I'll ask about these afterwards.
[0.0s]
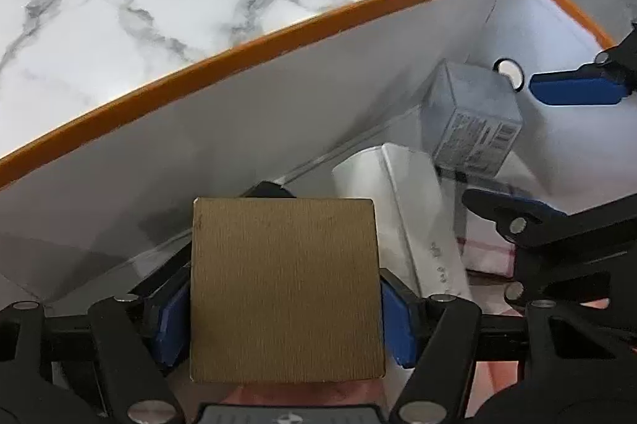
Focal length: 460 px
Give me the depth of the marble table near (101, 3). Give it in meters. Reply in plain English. Depth: 0.327m.
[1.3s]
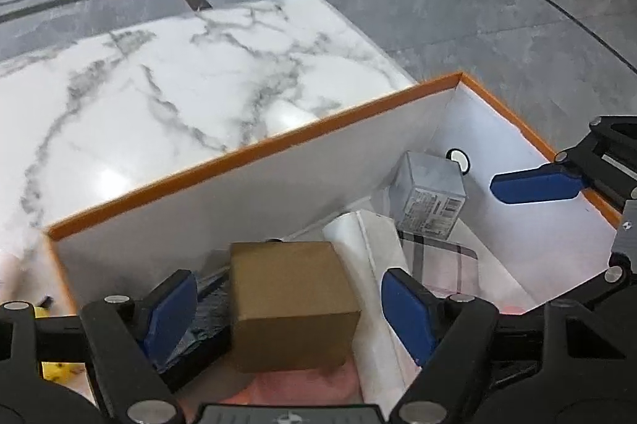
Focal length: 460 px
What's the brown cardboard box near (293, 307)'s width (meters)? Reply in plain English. roughly 0.061m
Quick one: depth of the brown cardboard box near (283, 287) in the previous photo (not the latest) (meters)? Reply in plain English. It's 0.128m away.
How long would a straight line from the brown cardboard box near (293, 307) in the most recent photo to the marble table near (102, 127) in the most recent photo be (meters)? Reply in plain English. approx 0.266m
